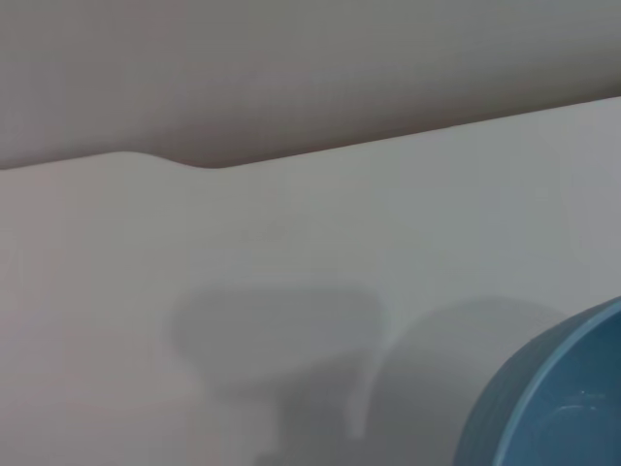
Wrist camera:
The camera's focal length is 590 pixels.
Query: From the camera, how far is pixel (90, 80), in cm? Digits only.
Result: 32.2
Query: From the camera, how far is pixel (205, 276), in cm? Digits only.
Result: 31.3
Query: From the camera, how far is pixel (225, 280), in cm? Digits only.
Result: 31.3
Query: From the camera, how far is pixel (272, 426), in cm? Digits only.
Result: 26.9
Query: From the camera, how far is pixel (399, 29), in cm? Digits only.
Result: 35.9
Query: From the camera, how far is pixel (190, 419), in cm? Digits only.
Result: 26.9
